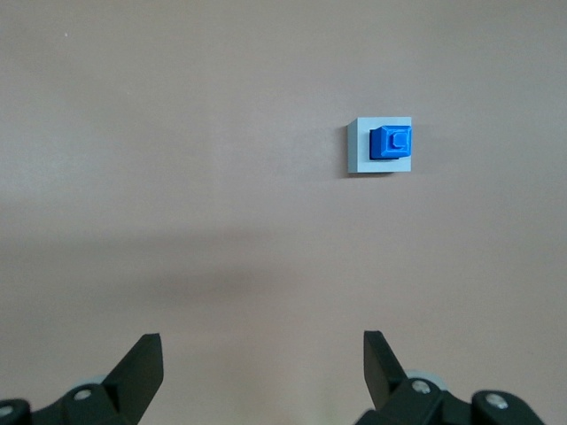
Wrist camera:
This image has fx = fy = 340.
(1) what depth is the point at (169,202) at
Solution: 64.3 cm
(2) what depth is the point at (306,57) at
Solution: 62.7 cm
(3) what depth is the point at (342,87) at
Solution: 63.5 cm
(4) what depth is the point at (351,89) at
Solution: 63.6 cm
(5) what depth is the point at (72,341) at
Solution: 65.9 cm
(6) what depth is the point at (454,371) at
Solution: 69.1 cm
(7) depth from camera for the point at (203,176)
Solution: 64.1 cm
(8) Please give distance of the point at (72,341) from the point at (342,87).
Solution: 71.3 cm
